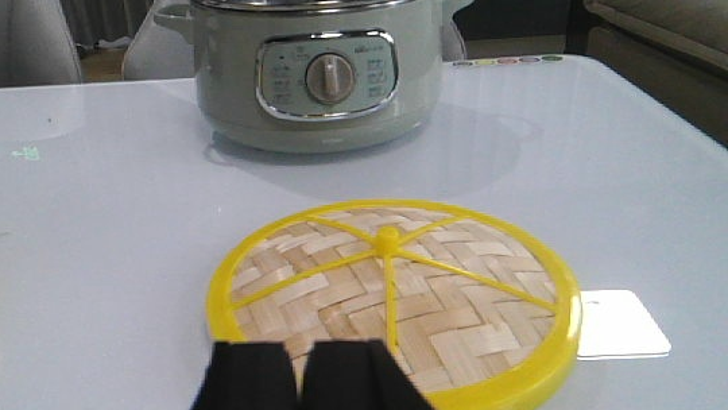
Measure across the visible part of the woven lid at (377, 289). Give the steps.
Physical span ≈ 21.6 cm
Edge pixels: (243, 242), (573, 359)
Span in the image = √((573 − 243)² + (359 − 242)²) = 350 px
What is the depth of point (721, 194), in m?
0.52
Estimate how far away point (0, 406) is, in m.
0.36
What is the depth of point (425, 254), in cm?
39.5
